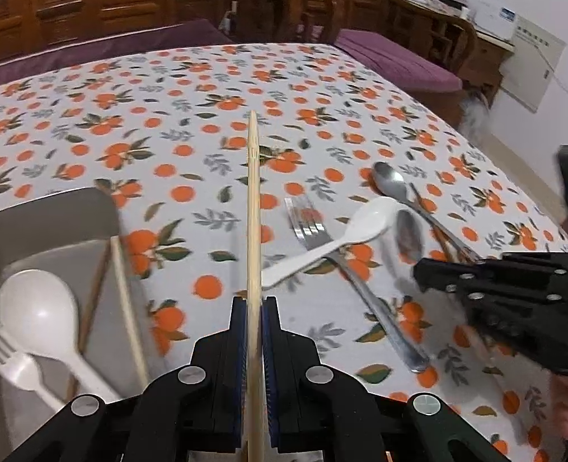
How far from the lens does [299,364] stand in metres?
0.091

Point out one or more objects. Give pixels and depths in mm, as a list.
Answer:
- white plastic fork (12, 364): 155 mm
- white plastic spoon (37, 317): 175 mm

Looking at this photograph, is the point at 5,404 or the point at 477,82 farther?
the point at 477,82

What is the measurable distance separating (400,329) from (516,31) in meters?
1.836

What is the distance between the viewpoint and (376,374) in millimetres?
218

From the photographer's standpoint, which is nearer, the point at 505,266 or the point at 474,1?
the point at 505,266

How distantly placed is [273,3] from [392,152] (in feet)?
2.019

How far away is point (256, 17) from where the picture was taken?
0.835 m

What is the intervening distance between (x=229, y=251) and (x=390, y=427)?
0.214m

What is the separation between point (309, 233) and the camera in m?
0.297

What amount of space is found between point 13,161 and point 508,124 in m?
2.006

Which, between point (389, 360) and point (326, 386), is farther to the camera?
point (389, 360)

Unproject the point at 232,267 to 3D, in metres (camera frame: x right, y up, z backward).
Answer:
(-0.039, -0.028, -0.259)

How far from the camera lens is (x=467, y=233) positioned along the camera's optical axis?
1.102 ft

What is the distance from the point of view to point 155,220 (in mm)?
277

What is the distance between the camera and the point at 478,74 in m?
1.347

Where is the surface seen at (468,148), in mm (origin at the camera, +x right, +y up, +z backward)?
(295, 127, -480)

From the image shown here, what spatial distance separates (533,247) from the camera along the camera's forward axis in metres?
0.345
